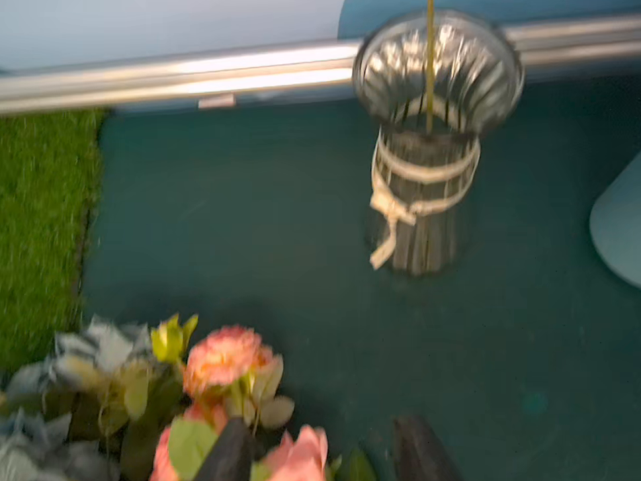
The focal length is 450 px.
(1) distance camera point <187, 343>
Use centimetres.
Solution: 39.9 centimetres, roughly.
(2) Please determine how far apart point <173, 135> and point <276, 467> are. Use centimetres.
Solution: Around 38.4 centimetres, point to point.
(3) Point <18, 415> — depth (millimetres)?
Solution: I'd say 322 millimetres.
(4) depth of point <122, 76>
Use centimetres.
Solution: The camera is 48.5 centimetres from point <122, 76>.
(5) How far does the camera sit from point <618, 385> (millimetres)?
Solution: Depth: 380 millimetres.
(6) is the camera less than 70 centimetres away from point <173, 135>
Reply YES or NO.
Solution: YES
